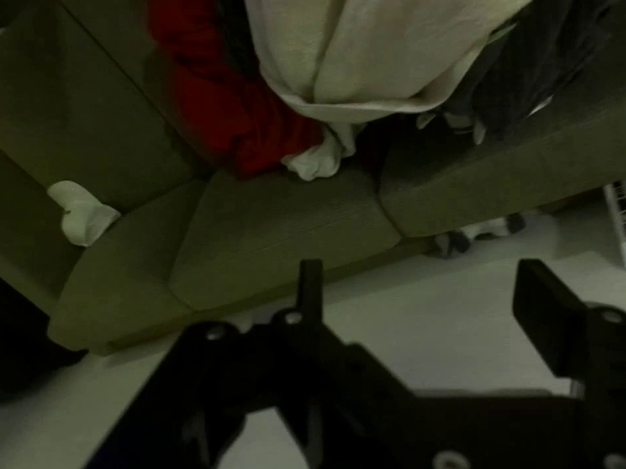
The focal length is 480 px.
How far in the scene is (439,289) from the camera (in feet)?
2.920

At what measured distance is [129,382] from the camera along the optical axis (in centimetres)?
132.7

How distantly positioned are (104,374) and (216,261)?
2.316 feet

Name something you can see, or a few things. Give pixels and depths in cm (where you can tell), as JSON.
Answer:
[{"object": "green couch", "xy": [277, 229], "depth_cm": 93.1}, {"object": "towel", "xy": [370, 51]}]

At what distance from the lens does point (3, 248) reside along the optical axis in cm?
142.3

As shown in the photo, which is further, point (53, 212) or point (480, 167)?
point (53, 212)

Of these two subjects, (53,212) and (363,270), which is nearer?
(363,270)

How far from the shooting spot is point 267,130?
0.879m

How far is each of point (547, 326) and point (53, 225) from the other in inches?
64.28

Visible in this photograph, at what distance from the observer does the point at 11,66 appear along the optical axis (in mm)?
1255

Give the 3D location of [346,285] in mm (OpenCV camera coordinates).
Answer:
(75, 113, 1073)

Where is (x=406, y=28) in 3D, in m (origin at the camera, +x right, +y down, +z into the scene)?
(0.094, -0.208, 0.485)

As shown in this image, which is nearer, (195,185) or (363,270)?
(363,270)

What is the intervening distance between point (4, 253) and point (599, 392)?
5.345 feet

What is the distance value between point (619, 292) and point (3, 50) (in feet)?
4.693

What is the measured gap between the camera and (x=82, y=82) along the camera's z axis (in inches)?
48.70

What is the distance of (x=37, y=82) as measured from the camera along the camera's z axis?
1268 millimetres

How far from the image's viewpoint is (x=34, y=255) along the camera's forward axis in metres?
1.466
